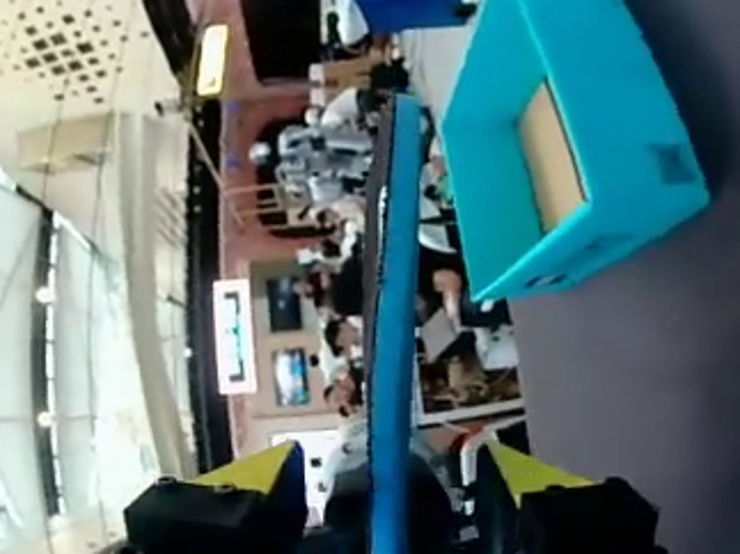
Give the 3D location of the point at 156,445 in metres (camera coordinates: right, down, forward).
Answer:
(-3.217, 2.529, 6.456)

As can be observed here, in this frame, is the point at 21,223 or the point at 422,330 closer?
the point at 422,330

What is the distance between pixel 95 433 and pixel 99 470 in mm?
501

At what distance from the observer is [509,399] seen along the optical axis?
257.5 centimetres

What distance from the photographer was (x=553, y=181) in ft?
2.197

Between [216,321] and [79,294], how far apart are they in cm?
231.1

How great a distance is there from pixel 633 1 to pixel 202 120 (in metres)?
7.919

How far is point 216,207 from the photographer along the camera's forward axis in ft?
25.113

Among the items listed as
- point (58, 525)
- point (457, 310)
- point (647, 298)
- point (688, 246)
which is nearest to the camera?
point (688, 246)

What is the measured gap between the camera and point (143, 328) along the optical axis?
6.533 metres

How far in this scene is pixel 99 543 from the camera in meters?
4.790

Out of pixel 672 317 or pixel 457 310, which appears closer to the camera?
pixel 672 317

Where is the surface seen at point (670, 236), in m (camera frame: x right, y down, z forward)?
(0.309, -0.040, 0.428)

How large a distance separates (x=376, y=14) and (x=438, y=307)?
1906mm

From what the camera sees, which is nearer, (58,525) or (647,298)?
(647,298)

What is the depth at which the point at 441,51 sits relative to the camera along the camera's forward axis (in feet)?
12.265

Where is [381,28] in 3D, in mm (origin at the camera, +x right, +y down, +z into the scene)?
(63, -1653, 2916)

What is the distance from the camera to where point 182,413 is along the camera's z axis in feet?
23.040

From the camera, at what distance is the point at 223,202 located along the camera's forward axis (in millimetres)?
7593

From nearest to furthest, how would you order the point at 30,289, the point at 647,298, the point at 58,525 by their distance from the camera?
the point at 647,298 < the point at 58,525 < the point at 30,289

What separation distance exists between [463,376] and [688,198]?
8.358 ft

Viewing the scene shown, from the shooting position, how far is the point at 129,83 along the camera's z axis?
6.205m

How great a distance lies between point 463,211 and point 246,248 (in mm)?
7190
